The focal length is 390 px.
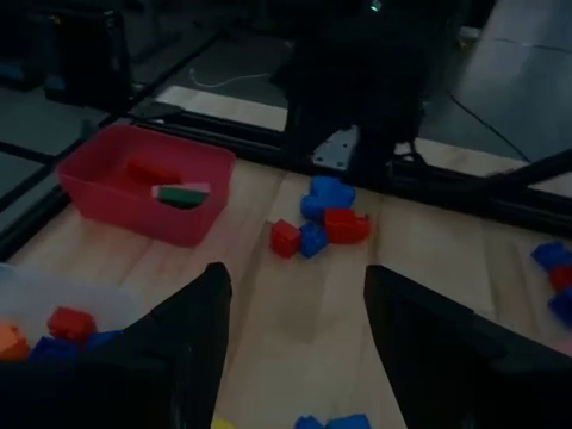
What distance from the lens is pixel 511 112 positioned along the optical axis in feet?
8.87

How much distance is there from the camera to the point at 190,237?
0.44 metres

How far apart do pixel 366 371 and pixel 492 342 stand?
1.064 feet

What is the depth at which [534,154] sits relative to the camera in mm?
2323

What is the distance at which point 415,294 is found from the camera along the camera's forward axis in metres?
0.09

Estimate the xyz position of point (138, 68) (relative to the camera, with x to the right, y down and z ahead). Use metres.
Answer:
(-1.038, -1.028, 2.666)

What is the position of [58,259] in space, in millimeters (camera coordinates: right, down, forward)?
(-252, 50, 414)

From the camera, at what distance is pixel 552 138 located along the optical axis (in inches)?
97.73

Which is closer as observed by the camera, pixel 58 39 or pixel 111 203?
pixel 111 203

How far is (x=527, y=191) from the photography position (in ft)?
1.88

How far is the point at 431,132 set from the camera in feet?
7.85

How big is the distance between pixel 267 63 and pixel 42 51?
1505mm

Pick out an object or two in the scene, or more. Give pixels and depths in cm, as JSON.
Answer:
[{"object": "green-topped bar", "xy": [179, 191], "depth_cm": 47.9}]

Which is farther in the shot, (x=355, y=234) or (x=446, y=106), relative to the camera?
(x=446, y=106)

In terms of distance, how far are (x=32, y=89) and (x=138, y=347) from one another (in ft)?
9.62

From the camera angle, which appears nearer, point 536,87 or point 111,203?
point 111,203

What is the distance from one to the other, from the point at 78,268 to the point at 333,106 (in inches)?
12.51

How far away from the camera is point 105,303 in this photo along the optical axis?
1.095 feet
